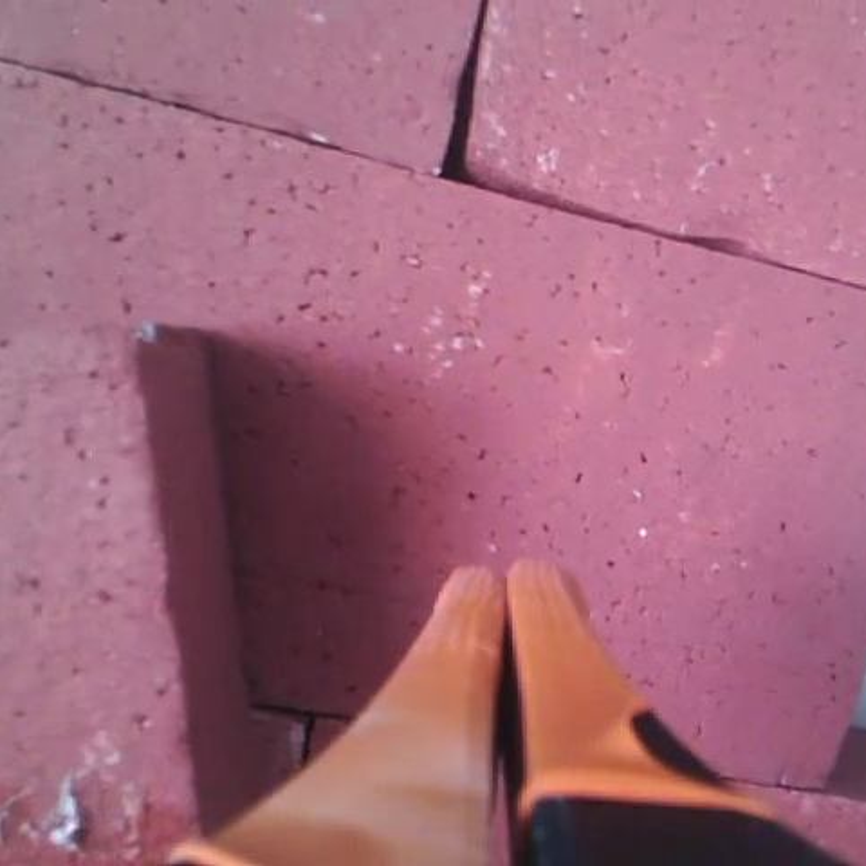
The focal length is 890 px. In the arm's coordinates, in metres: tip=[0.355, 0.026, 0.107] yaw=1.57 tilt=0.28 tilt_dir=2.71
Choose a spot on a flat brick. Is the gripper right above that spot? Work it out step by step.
Flat brick: at (626, 469)
Going straight down, the gripper lands at: (464, 501)
Offset right in the image: about 0.037 m
Offset up in the image: about 0.007 m
Image right, in the arm's axes = (cos(yaw), sin(yaw)) = (cos(1.57), sin(1.57)) = (0.001, 1.000)
Image up, in the arm's axes = (-sin(yaw), cos(yaw)) = (-1.000, 0.001)
Move = offset right * image right + offset up * image up = 0.037 * (0.001, 1.000) + 0.007 * (-1.000, 0.001) = (-0.007, 0.037) m
Goal = tip + move = (0.355, 0.026) + (-0.007, 0.037) = (0.348, 0.063) m
Length of the move = sqrt((-0.007)^2 + 0.037^2) = 0.038 m
Lined up (within 0.02 m)? 0.038 >= 0.02, so no
